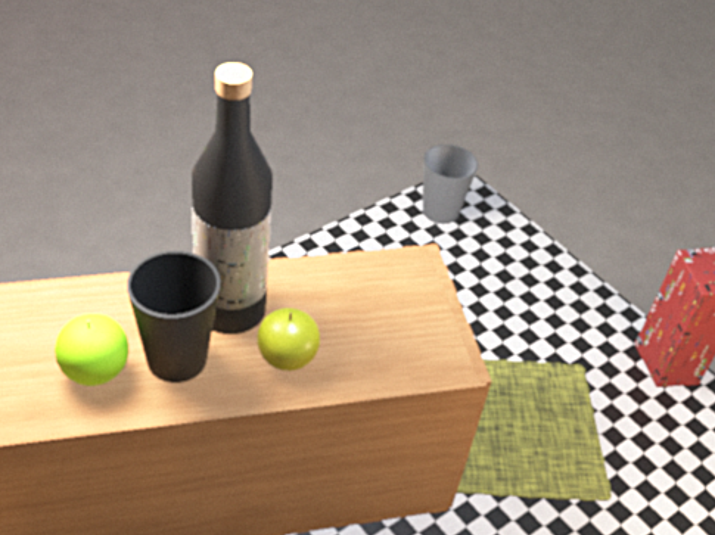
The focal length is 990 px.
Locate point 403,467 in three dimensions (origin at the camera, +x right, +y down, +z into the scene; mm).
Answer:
(50, 221, 1098)

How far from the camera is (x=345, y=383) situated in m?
1.001

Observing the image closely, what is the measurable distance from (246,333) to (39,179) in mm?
1744

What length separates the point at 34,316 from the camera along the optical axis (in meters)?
1.022

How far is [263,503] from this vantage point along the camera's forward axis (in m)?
1.087

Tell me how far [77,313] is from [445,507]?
1.602 feet

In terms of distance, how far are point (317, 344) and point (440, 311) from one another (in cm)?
16.4

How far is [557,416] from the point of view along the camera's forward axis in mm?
1307

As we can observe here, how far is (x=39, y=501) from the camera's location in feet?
3.248

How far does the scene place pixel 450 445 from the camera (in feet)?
3.566

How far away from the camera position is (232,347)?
1020 millimetres

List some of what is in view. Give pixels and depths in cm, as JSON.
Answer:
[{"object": "box", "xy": [690, 316], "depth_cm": 125.7}, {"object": "bottle", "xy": [233, 207], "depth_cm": 90.2}, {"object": "cup", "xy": [174, 294], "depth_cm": 98.1}]

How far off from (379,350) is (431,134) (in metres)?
1.922

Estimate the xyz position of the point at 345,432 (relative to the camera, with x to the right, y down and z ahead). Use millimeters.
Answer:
(-12, 170, 1023)

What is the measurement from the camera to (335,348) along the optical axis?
3.385 ft
